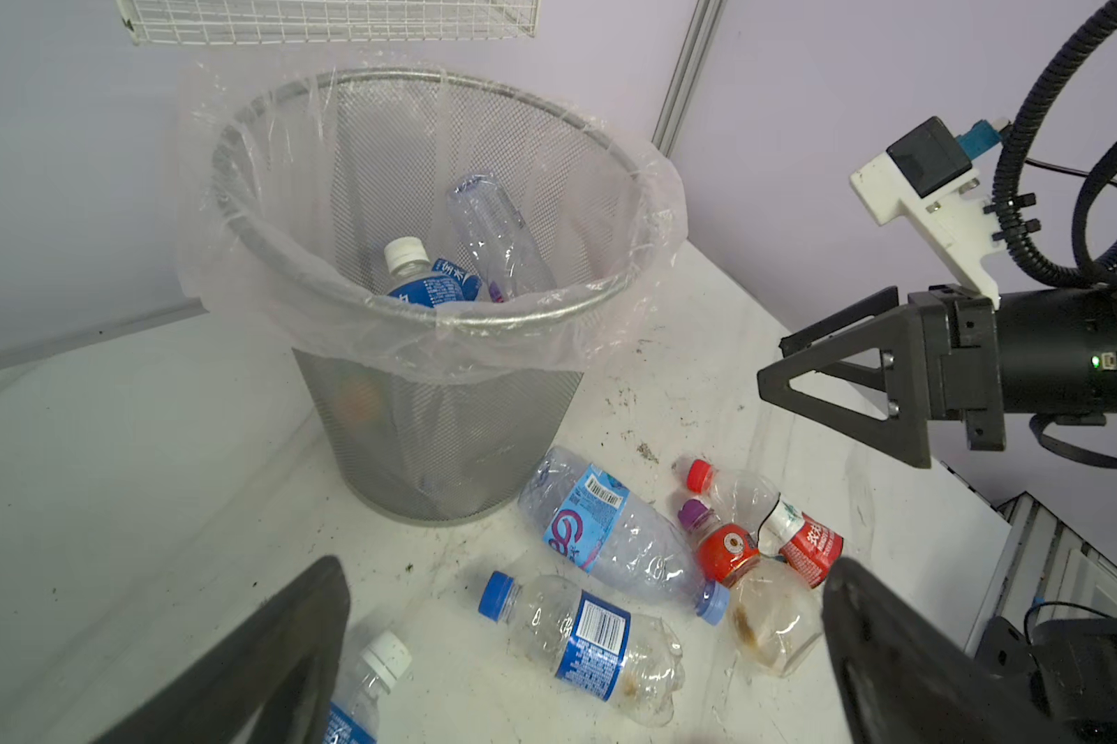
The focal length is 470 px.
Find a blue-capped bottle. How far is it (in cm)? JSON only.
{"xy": [609, 649], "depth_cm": 34.1}
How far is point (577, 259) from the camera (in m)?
0.422
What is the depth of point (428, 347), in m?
0.226
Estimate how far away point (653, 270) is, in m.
0.298
